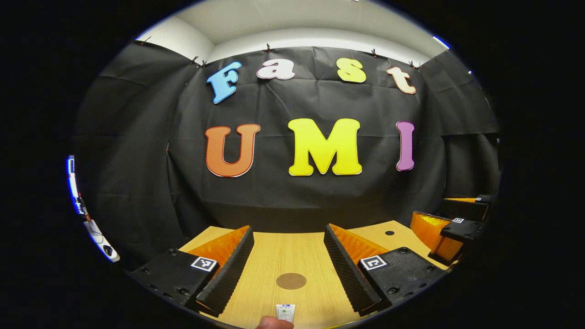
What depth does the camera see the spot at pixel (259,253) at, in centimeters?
Around 42.5 centimeters.
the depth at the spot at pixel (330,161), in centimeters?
61.9 centimeters or so.
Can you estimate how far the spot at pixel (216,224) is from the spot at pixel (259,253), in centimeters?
~31.3 centimeters
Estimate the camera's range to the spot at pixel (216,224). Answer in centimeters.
Depth: 60.0 centimeters.
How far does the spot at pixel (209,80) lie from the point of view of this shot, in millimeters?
About 667 millimeters from the camera.
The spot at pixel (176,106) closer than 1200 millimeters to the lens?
Yes.
